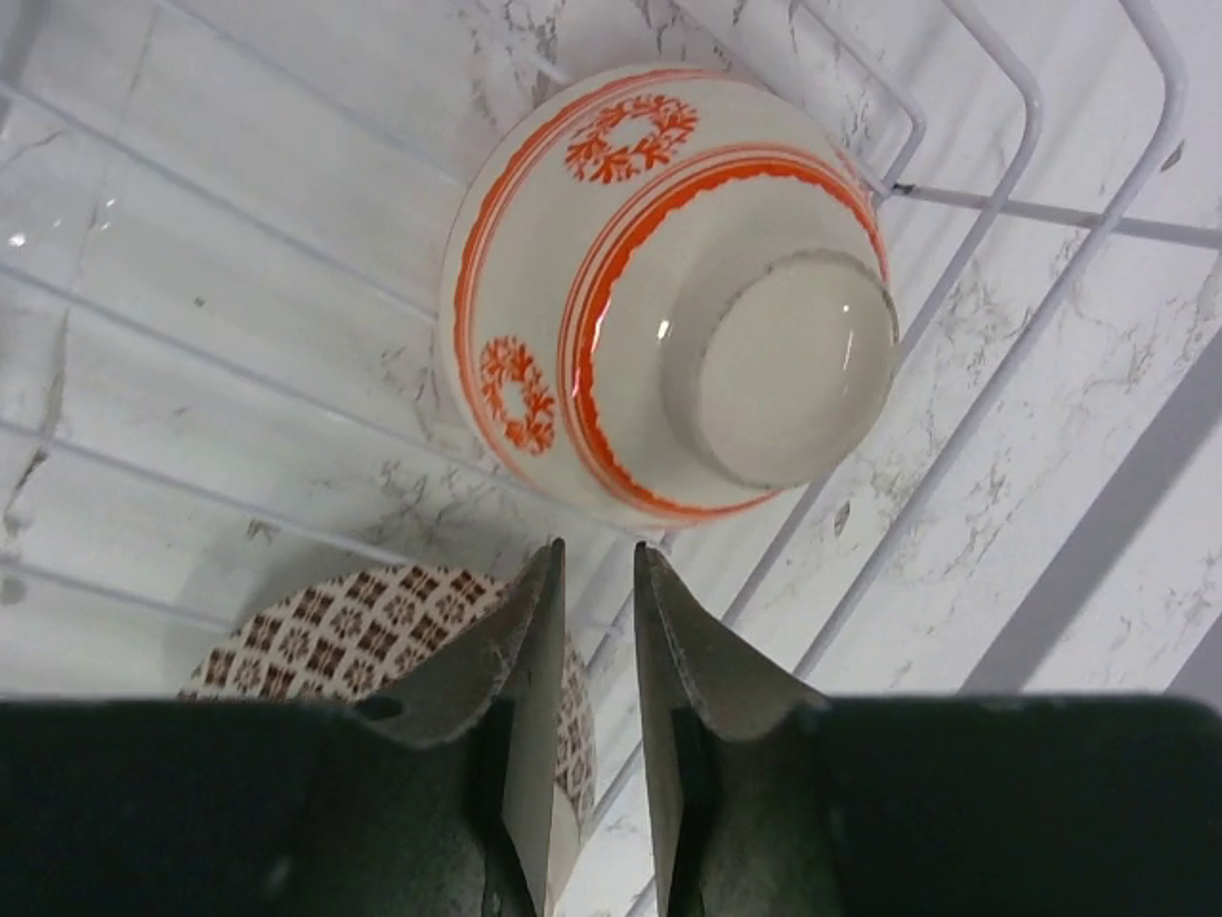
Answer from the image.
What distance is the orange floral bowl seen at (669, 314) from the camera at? Approx. 0.132 meters
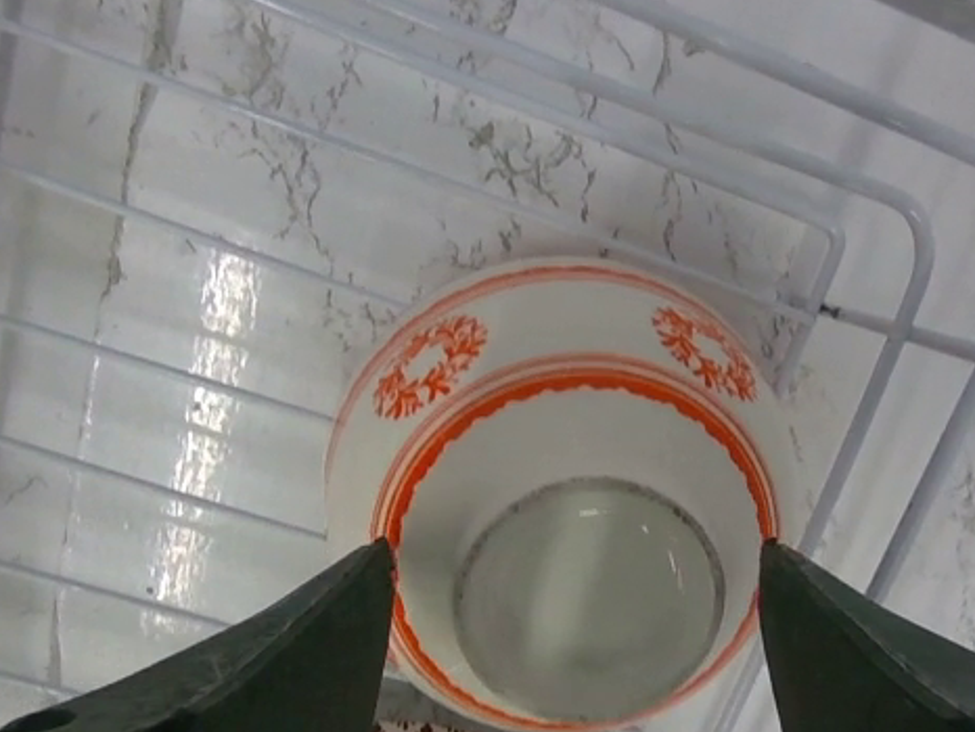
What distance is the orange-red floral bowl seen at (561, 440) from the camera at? Approx. 0.139 meters
